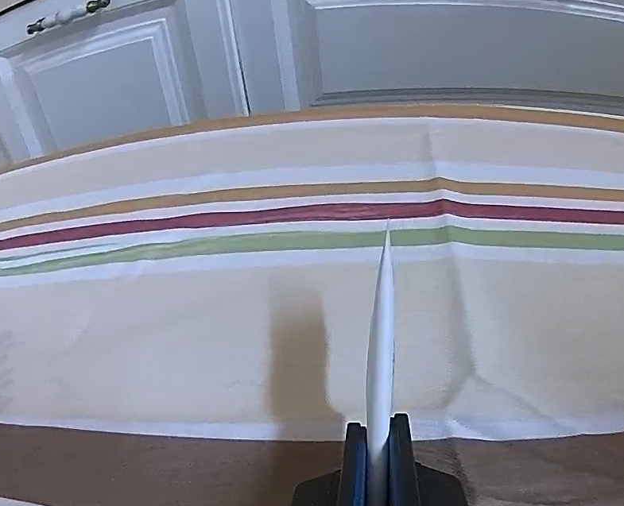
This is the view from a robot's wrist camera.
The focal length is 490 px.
[request] Need the closer of the thin white packet @ <381, 331> and the spot at <207, 417> to the camera.
[reply] The thin white packet @ <381, 331>.
[request] Distance of the spot at <90, 262> from the lens? [m]
[reply] Around 0.228 m.
[request] Which has the larger depth value, the spot at <179, 333> or the spot at <170, 190>?
[reply] The spot at <170, 190>.
[request] From the thin white packet @ <381, 331>, how far is the spot at <170, 190>? [m]
[reply] Around 0.181 m.
